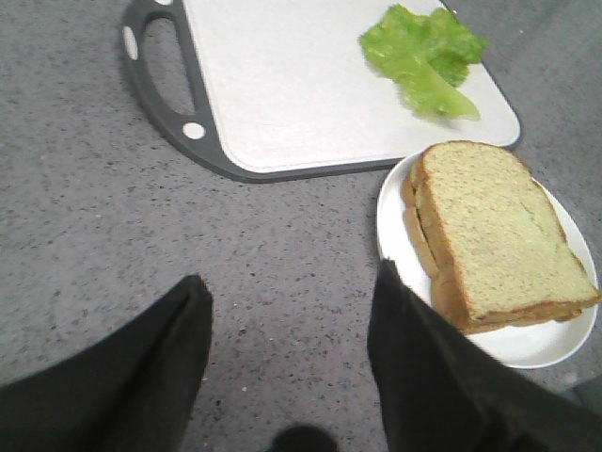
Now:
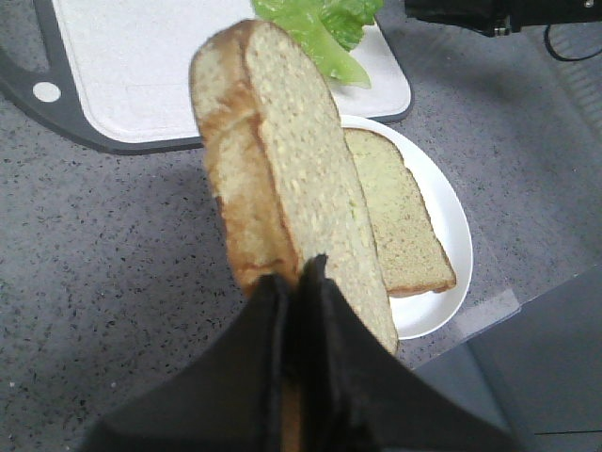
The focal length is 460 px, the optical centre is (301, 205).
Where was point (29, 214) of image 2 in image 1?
[178, 232]
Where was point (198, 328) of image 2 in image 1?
[318, 342]
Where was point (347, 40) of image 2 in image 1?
[453, 78]
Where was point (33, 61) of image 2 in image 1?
[182, 106]
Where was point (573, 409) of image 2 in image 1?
out of view
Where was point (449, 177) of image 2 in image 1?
[565, 207]
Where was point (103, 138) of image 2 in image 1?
[238, 169]
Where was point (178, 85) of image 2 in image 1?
[298, 123]
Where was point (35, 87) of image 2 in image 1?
[184, 126]
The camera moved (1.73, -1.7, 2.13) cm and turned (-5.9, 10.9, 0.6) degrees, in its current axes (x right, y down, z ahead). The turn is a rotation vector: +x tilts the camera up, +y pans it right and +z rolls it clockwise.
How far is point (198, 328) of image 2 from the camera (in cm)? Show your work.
In image 1: (318, 342)
Lens distortion: small
With the camera's turn undone = (318, 342) rotated by (5.9, -10.9, -0.6) degrees = (232, 293)
Disparity in y = 293 - 328 = -35 px
Pixels from centre = 293 - 205 = 88 px
Depth = (focal length · move down - pixels from centre · move ahead) / disparity = (460 · (-1.7) - 88 · 2.13) / (-35) = (-782 - 187.44) / (-35) = -969.44 / (-35) = 27.7 cm
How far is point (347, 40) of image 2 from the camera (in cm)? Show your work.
In image 1: (453, 78)
Lens distortion: small
With the camera's turn undone = (453, 78) rotated by (5.9, -10.9, -0.6) degrees = (362, 31)
Disparity in x = 362 - 347 = 15 px
Pixels from centre = 362 - 301 = 61 px
Depth = (focal length · move right - pixels from centre · move ahead) / disparity = (460 · 1.73 - 61 · 2.13) / 15 = (795.8 - 129.93) / 15 = 665.87 / 15 = 44.4 cm
